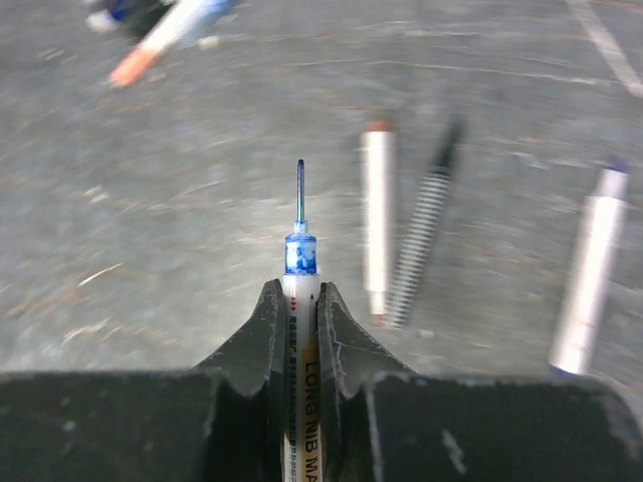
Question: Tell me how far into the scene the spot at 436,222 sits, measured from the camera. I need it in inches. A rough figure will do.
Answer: The spot at 436,222 sits about 9 in away.

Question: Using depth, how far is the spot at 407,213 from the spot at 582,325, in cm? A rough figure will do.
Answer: Around 10 cm, point to point.

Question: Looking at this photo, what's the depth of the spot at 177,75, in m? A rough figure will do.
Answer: 0.28 m from the camera.

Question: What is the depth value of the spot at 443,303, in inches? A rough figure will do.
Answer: It's 9 in away.

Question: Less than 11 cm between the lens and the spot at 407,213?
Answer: no

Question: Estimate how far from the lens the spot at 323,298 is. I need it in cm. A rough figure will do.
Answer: 12 cm, roughly.

